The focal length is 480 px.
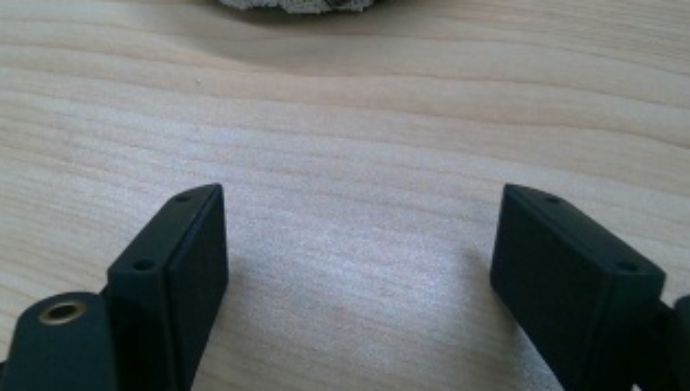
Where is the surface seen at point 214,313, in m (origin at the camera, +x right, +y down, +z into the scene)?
(-0.023, 0.021, 0.084)

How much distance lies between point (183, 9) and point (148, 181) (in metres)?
0.063

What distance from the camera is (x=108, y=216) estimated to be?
0.374 feet

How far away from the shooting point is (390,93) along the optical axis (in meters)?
0.135

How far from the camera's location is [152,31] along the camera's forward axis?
144 millimetres

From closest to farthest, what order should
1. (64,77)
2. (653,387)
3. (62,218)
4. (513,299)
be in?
(653,387) < (513,299) < (62,218) < (64,77)

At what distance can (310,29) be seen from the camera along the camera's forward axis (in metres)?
0.146

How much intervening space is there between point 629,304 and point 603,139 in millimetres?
76

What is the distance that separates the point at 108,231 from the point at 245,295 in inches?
1.48

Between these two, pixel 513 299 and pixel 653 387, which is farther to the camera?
pixel 513 299

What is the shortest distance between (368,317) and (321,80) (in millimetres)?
69

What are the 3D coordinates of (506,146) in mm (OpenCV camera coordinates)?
(42, -13, 128)

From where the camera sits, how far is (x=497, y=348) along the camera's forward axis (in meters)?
0.103

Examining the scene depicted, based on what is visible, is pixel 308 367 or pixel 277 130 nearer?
pixel 308 367

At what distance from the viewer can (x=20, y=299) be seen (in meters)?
0.104

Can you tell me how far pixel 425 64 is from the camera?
0.141 meters

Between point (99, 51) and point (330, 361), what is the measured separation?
11.2 cm

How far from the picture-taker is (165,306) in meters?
0.064

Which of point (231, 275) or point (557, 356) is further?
point (231, 275)

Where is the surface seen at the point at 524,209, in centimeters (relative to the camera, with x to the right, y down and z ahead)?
(3.1, 0.3, 8.5)

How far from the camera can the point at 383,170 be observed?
12.3 centimetres

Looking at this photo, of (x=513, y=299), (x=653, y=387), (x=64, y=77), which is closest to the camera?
(x=653, y=387)

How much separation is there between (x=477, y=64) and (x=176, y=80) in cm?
8.7
